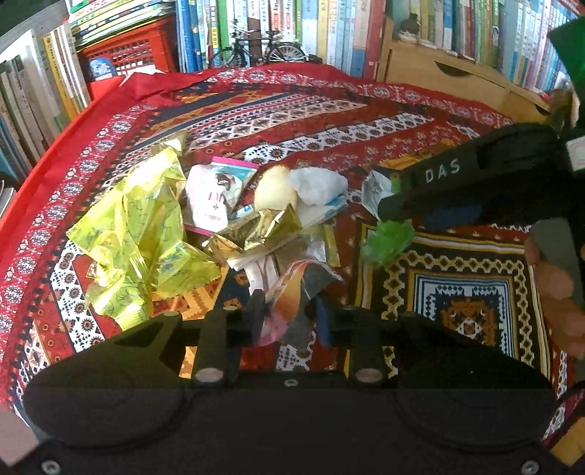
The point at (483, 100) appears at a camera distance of 37.6 centimetres.
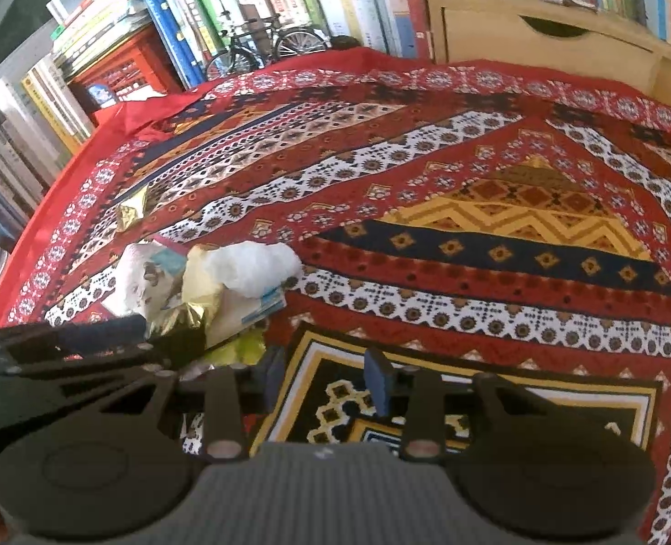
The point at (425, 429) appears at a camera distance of 6.4 centimetres.
